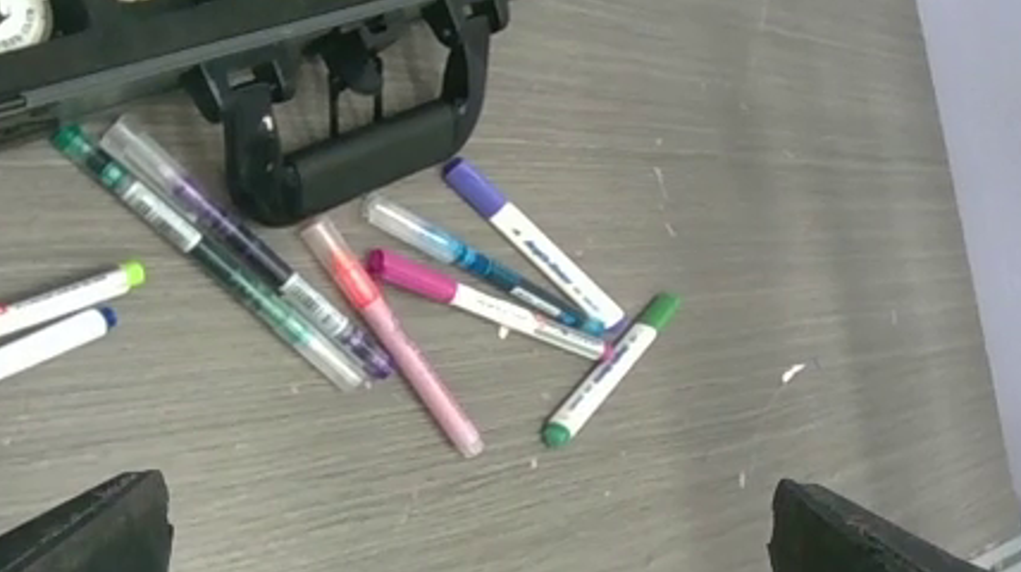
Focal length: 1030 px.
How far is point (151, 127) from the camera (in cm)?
37.5
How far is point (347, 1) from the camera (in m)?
0.377
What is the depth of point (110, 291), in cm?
34.7
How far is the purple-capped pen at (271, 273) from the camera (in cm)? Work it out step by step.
Physical size ≈ 13.9 cm
Edge pixels: (111, 126), (385, 378)
Size in pixels = √((385 - 111)² + (378 - 126)²) = 372 px
Depth = focal length · physical size / size in pixels = 1030 · 13.9 / 372 = 38.5 cm
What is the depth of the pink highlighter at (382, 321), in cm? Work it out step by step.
Physical size ≈ 11.8 cm
Edge pixels: (313, 225), (478, 453)
Size in pixels = √((478 - 313)² + (453 - 225)²) = 281 px
Depth = focal length · physical size / size in pixels = 1030 · 11.8 / 281 = 43.3 cm
